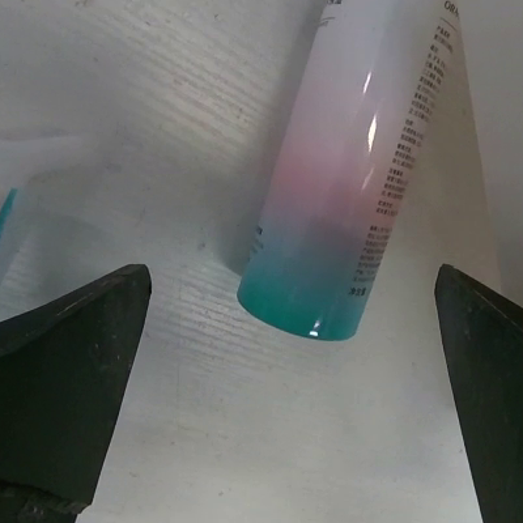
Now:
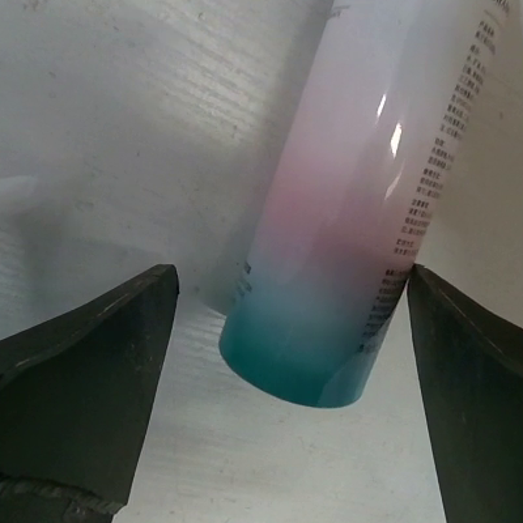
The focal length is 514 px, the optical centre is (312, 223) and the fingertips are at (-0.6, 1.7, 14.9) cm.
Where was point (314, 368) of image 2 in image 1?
[317, 307]
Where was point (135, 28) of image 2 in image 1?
[163, 24]
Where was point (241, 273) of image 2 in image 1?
[253, 234]
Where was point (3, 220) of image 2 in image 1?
[50, 174]
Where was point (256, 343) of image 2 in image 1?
[269, 289]
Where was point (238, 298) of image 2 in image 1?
[252, 255]
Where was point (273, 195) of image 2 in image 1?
[277, 173]
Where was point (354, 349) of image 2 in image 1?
[347, 291]
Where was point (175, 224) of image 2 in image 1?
[189, 189]
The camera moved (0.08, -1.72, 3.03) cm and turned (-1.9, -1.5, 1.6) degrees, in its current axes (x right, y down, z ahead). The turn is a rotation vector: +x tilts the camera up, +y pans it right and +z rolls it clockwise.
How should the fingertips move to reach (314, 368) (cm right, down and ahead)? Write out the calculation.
Match in image 1: (317, 307)
Lens distortion: small
With the camera's turn undone = (317, 307) rotated by (1.9, 1.5, -1.6) degrees = (333, 289)
Shift in y = 289 - 368 = -79 px
Pixels from centre = 289 - 223 = 66 px
Depth = (focal length · move down - pixels from centre · move ahead) / shift = (514 · (-1.72) - 66 · 3.03) / (-79) = (-884.08 - 199.98) / (-79) = -1084.06 / (-79) = 13.7 cm
Right of the camera = (x - centre x) · depth / focal length = (314 - 312) · 13.7 / 514 = 0.1 cm
Down from the camera = (y - centre y) · depth / focal length = (368 - 223) · 13.7 / 514 = 3.9 cm
Offset = (right, down, depth) - fingertips = (0.1, 3.9, 13.7) - (-0.6, 1.7, 14.9) = (0.7, 2.2, -1.2) cm
Would the fingertips close on that exact spot? yes
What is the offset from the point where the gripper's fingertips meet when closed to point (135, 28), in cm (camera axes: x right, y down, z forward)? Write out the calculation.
Match in image 1: (163, 24)
Lens distortion: small
With the camera's turn undone = (163, 24) rotated by (1.9, 1.5, -1.6) degrees = (170, 10)
Shift in x = 170 - 135 = 35 px
Pixels from centre = 170 - 312 = -142 px
Depth = (focal length · move right - pixels from centre · move ahead) / shift = (514 · 0.08 - (-142) · 3.03) / 35 = (41.12 - (-430.26)) / 35 = 471.38 / 35 = 13.5 cm
Right of the camera = (x - centre x) · depth / focal length = (135 - 312) · 13.5 / 514 = -4.6 cm
Down from the camera = (y - centre y) · depth / focal length = (28 - 223) · 13.5 / 514 = -5.1 cm
Offset = (right, down, depth) - fingertips = (-4.6, -5.1, 13.5) - (-0.6, 1.7, 14.9) = (-4.0, -6.8, -1.4) cm
Would the fingertips close on that exact spot? no
